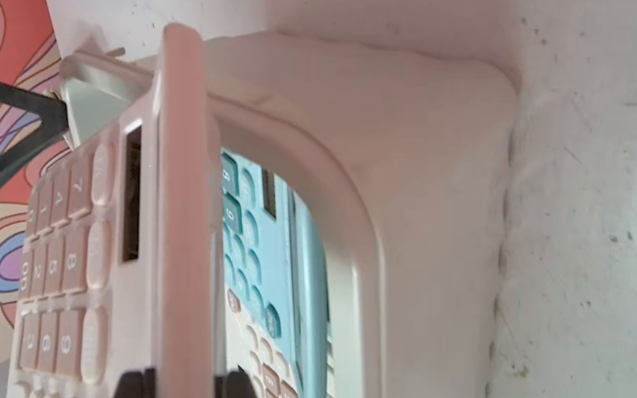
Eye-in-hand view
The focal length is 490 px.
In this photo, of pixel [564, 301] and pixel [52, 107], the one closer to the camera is pixel [52, 107].
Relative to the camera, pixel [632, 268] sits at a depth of 0.254 meters.
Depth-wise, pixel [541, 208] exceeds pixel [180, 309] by 0.191 meters.
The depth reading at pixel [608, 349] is 0.279 meters.
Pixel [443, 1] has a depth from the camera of 0.249 meters.
